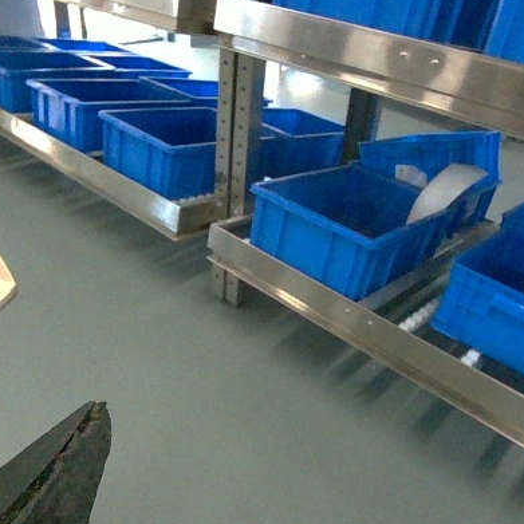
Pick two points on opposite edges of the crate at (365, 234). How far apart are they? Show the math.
Actual size ≈ 44.9 cm
Edges: (267, 181), (419, 263)
Apparent size = sqrt((419 - 267)^2 + (263 - 181)^2) = 173 px
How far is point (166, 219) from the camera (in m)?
1.512
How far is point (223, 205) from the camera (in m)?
1.540
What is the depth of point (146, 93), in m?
2.181
